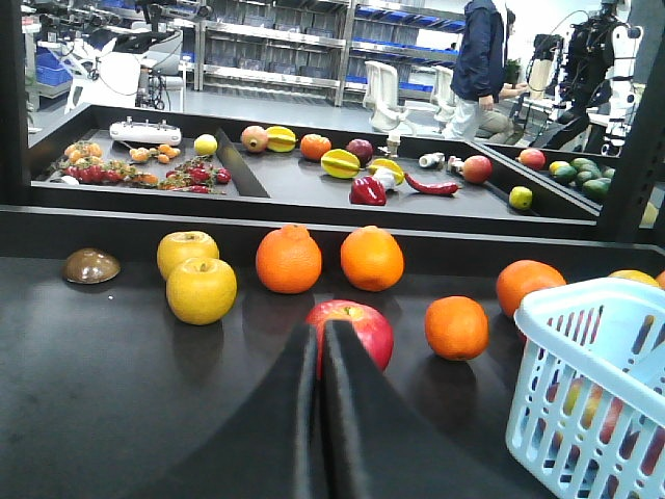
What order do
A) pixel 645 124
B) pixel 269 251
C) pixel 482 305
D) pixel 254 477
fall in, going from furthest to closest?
pixel 645 124, pixel 482 305, pixel 269 251, pixel 254 477

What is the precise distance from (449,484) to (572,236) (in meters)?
1.07

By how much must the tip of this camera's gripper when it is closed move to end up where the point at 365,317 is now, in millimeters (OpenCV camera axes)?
(44, 66, 414)

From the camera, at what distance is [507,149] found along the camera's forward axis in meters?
1.68

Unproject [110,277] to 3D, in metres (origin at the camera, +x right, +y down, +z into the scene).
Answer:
(-0.282, 0.068, 0.687)

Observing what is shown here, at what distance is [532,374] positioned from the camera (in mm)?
449

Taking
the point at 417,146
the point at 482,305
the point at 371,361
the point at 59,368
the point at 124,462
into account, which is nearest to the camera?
the point at 371,361

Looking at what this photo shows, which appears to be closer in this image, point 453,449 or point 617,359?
point 453,449

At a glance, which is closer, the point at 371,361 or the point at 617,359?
the point at 371,361

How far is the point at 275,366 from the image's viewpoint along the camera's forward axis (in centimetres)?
9.2

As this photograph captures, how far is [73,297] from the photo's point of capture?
25.29 inches

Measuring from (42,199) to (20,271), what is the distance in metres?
0.16

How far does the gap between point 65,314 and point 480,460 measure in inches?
18.79

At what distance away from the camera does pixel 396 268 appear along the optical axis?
746 mm

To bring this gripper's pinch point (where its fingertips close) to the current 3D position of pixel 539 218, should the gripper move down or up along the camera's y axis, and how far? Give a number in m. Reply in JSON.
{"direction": "up", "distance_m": 0.043}

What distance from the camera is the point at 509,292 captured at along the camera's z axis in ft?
2.37

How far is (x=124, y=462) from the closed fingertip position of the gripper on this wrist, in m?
0.38

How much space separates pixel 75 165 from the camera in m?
1.04

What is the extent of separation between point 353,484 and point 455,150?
1644 mm

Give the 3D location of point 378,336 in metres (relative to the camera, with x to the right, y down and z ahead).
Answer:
(0.057, 0.114, 0.528)

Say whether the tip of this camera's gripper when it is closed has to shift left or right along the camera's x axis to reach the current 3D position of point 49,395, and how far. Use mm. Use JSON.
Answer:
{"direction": "left", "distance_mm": 252}

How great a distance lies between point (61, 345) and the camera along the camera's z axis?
55.0cm

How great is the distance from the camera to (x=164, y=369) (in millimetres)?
538

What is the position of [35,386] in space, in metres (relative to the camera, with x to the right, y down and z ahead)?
(-0.270, 0.151, 0.486)

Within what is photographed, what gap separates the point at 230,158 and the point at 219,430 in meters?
1.23

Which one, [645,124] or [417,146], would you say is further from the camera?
[417,146]

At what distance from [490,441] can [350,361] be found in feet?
1.56
